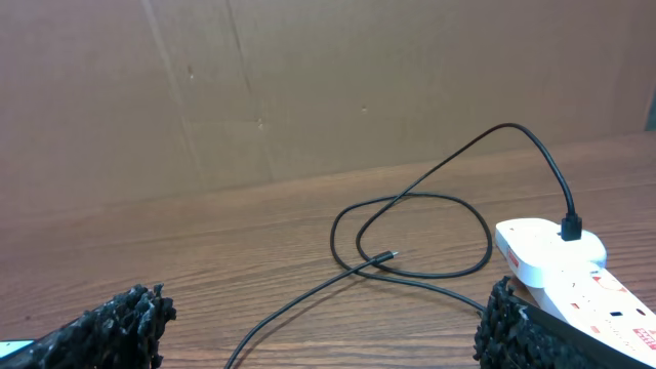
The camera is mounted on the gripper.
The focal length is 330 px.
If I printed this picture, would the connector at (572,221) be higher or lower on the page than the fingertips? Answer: higher
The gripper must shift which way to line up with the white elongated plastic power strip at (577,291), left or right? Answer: right
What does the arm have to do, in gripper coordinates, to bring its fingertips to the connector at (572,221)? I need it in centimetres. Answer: right 20.0; down 6.9; forward 16.1
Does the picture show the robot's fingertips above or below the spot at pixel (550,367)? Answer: above
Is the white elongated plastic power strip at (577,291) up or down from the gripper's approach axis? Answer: down
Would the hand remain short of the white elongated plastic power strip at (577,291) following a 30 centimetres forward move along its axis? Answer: no
